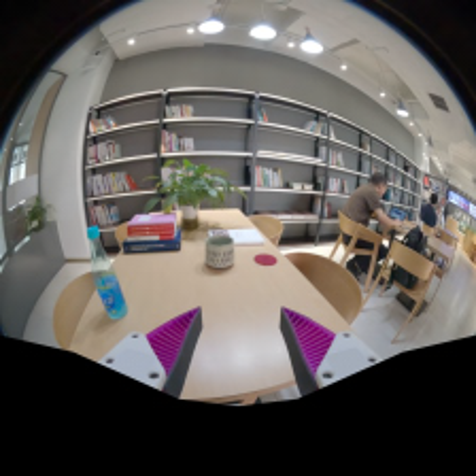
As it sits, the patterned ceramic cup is 88 millimetres tall.
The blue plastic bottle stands 220 millimetres high.
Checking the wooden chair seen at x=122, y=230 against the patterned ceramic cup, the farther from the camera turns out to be the wooden chair.
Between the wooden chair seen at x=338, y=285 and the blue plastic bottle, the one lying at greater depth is the wooden chair.
